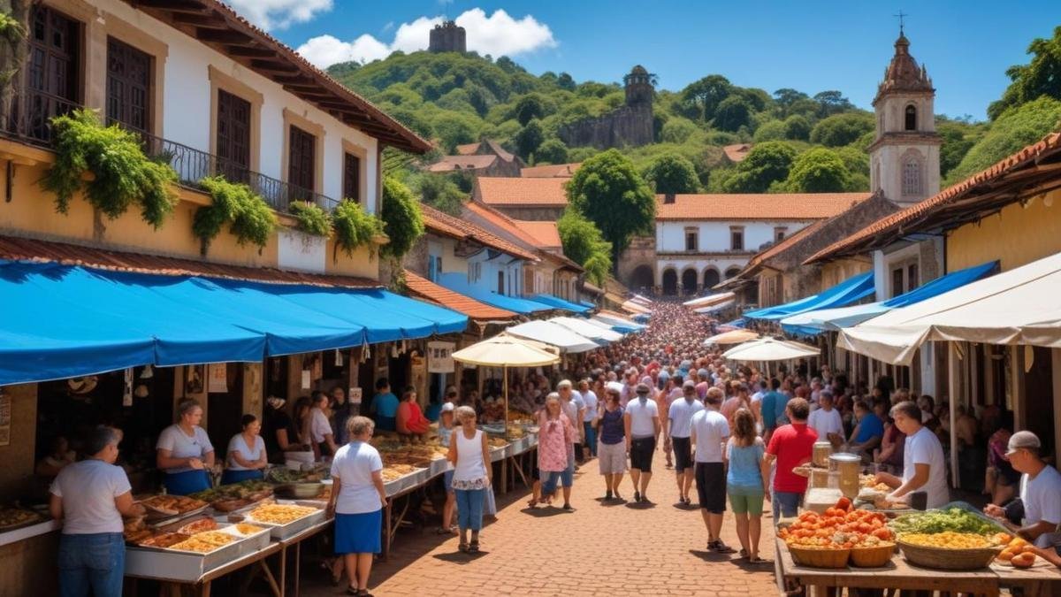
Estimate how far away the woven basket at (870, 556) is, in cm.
599.2
